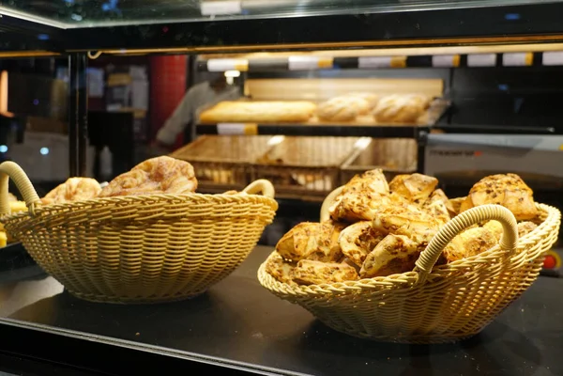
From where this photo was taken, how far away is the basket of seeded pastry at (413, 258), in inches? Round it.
The camera is separated from the basket of seeded pastry at (413, 258) by 55 inches.
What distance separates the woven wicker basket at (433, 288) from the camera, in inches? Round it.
The distance from the camera to the woven wicker basket at (433, 288) is 54 inches.
